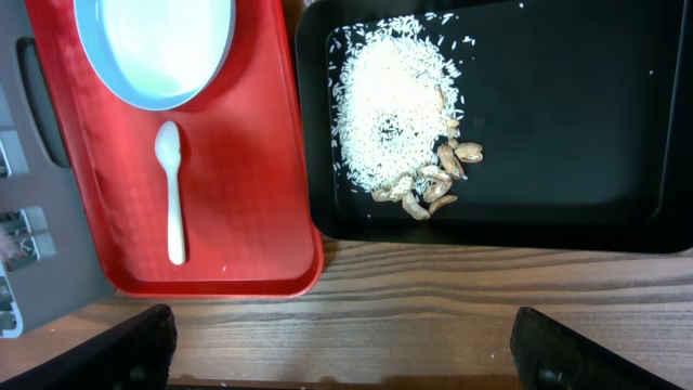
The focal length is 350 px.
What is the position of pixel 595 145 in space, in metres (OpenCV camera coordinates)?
(0.184, -0.036, 0.255)

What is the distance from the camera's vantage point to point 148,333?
8.2 cm

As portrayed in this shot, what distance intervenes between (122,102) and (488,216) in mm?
391

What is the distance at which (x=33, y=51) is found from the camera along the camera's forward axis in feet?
1.271

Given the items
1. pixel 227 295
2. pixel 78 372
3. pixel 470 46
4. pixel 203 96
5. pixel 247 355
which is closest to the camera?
pixel 78 372

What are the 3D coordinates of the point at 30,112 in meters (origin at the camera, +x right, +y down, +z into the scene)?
(-0.346, -0.091, 0.385)

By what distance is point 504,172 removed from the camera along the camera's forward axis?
0.277m

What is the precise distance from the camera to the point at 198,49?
0.335 metres

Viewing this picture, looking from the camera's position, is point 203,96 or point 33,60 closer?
point 203,96

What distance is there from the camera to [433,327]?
32.6 centimetres

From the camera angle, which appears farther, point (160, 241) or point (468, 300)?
point (160, 241)

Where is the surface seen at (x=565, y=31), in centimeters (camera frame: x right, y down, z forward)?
(15.7, -11.5, 24.6)

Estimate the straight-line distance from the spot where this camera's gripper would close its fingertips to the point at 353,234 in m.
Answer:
0.212

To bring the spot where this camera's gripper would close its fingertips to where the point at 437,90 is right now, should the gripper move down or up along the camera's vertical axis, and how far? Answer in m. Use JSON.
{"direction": "up", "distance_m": 0.117}

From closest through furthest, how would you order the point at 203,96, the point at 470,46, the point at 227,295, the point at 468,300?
1. the point at 470,46
2. the point at 468,300
3. the point at 203,96
4. the point at 227,295

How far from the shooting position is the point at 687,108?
0.228 metres

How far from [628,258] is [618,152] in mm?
82

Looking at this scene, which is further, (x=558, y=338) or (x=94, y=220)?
(x=94, y=220)

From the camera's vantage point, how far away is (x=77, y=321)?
49.1cm

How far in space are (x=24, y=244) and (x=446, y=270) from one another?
43.6 centimetres

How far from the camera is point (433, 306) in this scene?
321 millimetres

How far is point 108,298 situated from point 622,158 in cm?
57.0

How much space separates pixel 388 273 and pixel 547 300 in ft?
0.440

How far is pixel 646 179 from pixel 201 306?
0.439 metres

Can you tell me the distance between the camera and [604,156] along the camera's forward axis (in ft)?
0.834

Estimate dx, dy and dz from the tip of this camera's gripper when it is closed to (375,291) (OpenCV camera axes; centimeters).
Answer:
(3.1, 5.9, 24.2)

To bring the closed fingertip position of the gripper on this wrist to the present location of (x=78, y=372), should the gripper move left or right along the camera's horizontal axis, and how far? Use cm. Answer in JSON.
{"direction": "left", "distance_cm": 4.7}
